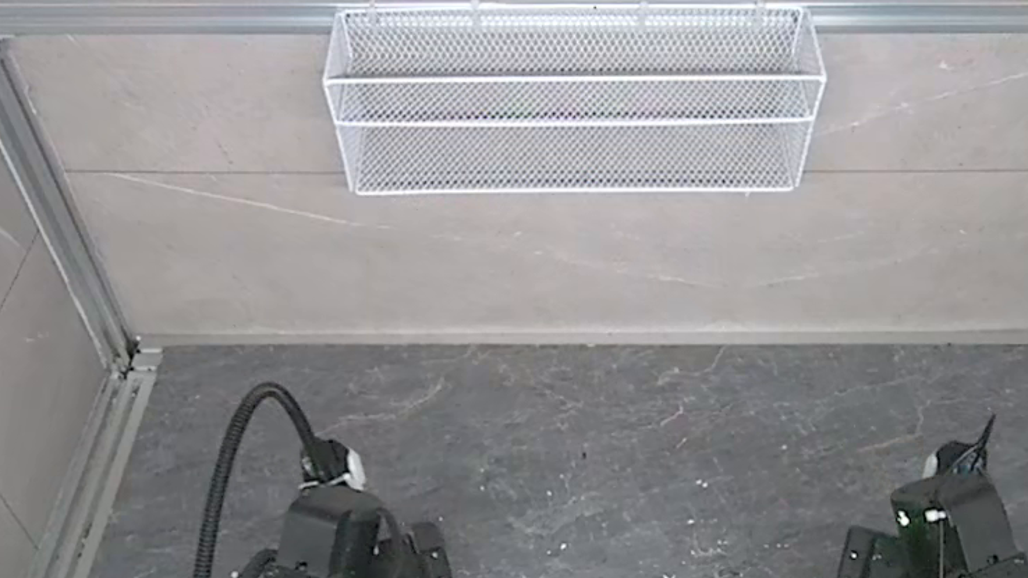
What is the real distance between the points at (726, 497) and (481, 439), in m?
0.279
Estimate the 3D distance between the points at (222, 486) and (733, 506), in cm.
60.8
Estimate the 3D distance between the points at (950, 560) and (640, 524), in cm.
44.8
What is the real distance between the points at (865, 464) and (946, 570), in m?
0.489
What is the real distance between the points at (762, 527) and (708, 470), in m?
0.090
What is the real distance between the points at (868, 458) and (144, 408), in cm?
82.7
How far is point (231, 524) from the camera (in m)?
1.067
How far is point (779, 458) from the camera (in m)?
1.120
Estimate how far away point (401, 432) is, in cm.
114.5
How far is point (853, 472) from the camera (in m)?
1.112
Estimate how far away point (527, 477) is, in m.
1.103
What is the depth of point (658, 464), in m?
1.115
